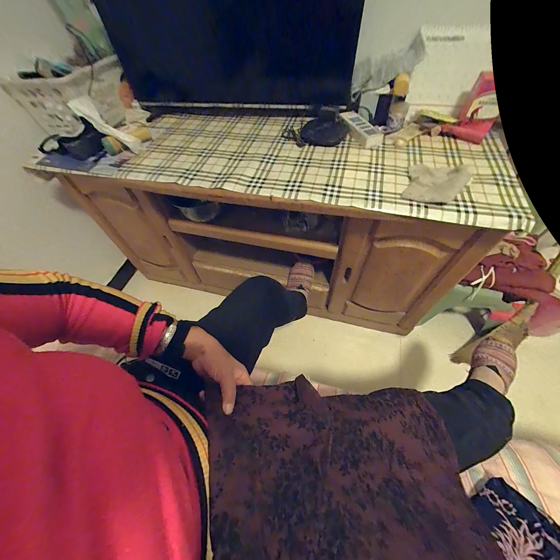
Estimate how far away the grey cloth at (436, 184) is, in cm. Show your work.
Edges: (407, 175), (472, 177)
Actual span: about 15.4 cm
Span in pixels = sqrt((472 - 407)^2 + (177 - 175)^2) = 65 px
Focal length: about 240 px
Distance from the camera = focal length * actual span / span in pixels = 240 * 15.4 / 65 = 56.9 cm
